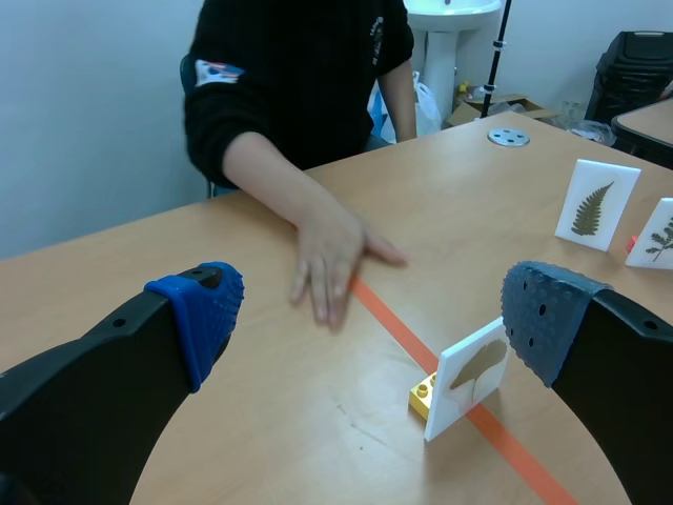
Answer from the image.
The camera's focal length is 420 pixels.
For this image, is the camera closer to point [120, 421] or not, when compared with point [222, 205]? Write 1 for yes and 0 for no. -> 1
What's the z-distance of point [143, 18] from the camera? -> 826 mm
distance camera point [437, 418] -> 320 mm
